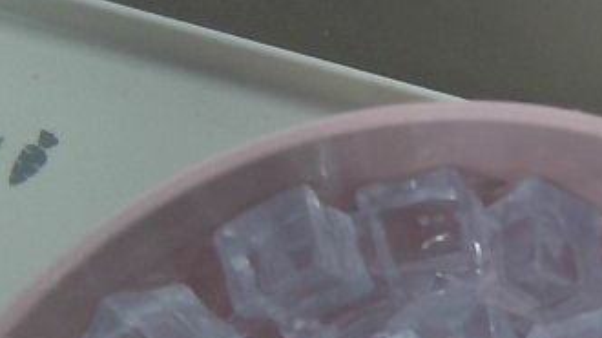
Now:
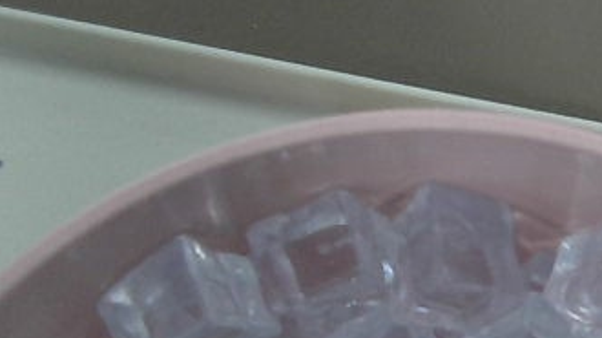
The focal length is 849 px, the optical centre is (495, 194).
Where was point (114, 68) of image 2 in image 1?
[167, 51]
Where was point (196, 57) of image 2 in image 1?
[248, 44]
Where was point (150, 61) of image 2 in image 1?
[203, 45]
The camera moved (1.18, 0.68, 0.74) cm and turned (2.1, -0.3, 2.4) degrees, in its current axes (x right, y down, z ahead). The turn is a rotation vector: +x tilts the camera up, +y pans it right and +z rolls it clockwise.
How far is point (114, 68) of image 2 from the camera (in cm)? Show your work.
Same point in image 1: (167, 51)
Lens distortion: small
Corrected for the turn = (167, 51) rotated by (-2.1, 0.3, -2.4) degrees = (169, 97)
Disparity in x = 169 − 114 = 55 px
Pixels from centre = 169 − 495 = -326 px
Depth = (focal length × move right − pixels from centre × move ahead) ÷ disparity = (849 × 1.18 − (-326) × 0.74) ÷ 55 = (1001.82 − (-241.24)) ÷ 55 = 1243.06 ÷ 55 = 22.6 cm
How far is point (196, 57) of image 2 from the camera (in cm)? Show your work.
Same point in image 1: (248, 44)
Lens distortion: small
Corrected for the turn = (248, 44) rotated by (-2.1, 0.3, -2.4) degrees = (249, 86)
Disparity in x = 249 − 196 = 53 px
Pixels from centre = 249 − 495 = -246 px
Depth = (focal length × move right − pixels from centre × move ahead) ÷ disparity = (849 × 1.18 − (-246) × 0.74) ÷ 53 = (1001.82 − (-182.04)) ÷ 53 = 1183.86 ÷ 53 = 22.3 cm
